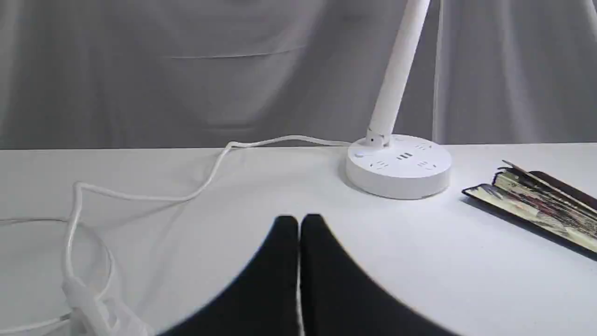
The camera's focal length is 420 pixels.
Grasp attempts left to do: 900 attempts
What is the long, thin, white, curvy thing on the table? It is an electrical cord.
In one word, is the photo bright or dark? Bright
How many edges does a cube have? Twelve edges
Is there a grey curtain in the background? Yes, there is.
How far does the surface at (492,215) lie from the point of view of this shot in inches? Return JSON. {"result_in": 20}
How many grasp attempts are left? There are 900 grasp attempts left.
